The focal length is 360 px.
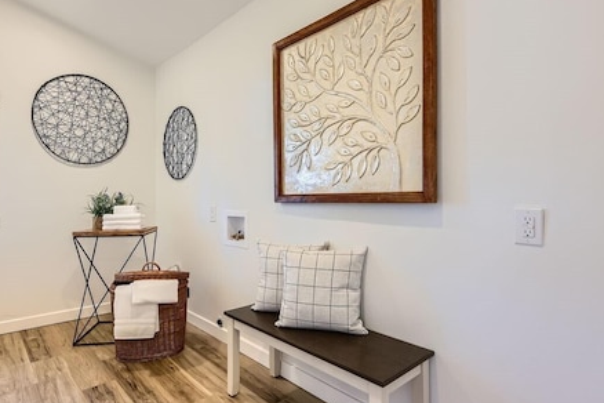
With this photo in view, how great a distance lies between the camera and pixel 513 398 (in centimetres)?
141

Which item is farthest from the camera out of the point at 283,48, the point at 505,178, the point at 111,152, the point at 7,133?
the point at 111,152

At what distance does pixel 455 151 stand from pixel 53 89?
10.6ft

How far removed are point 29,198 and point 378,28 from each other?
3.03m

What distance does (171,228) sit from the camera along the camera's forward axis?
339 centimetres

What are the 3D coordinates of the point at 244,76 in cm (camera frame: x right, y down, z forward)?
(-42, -88, 251)

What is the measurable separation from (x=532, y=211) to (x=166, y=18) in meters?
2.77

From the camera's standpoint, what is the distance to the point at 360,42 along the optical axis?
179 cm

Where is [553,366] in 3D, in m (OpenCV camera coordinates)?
(0.83, 0.55, 1.32)

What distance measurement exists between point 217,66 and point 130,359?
2.23 m

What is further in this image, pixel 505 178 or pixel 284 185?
pixel 284 185

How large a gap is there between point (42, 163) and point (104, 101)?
797mm

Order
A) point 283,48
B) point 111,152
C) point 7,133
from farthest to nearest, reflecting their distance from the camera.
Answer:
point 111,152 → point 7,133 → point 283,48

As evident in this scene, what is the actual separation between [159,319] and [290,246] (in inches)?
44.0

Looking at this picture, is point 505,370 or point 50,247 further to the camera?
point 50,247

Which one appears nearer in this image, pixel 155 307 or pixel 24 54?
pixel 155 307

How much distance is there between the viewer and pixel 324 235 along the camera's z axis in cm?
202

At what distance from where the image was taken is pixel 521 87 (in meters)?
1.37

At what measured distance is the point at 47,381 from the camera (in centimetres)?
205

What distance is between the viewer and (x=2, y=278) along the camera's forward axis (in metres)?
2.73

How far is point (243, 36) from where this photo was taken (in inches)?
99.1

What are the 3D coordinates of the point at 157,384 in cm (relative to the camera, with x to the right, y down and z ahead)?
(-88, 110, 210)

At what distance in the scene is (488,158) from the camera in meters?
1.44
